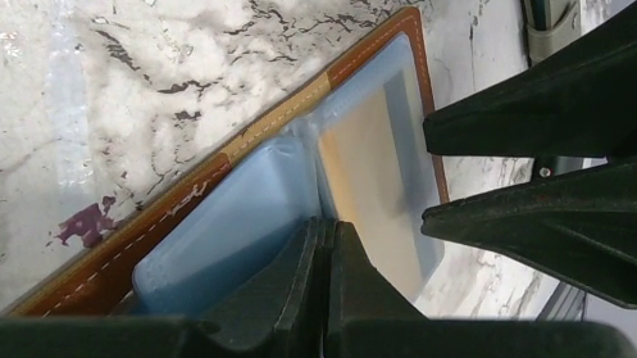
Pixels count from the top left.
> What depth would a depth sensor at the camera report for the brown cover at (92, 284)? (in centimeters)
about 9.9 centimetres
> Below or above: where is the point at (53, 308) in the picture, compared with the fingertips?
below
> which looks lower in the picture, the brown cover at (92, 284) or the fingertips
the brown cover at (92, 284)
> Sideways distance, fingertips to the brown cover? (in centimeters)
4.4 centimetres left
